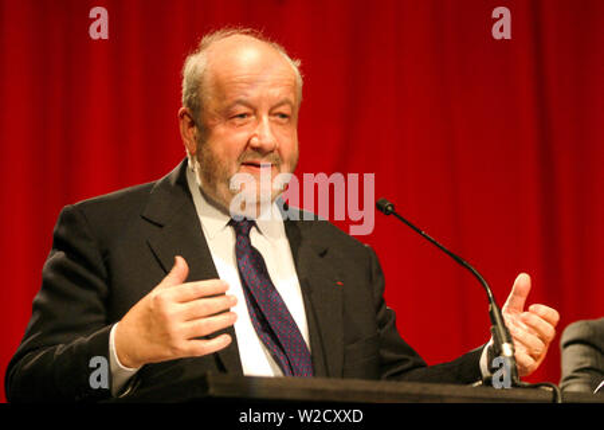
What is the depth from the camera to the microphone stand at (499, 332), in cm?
446.0
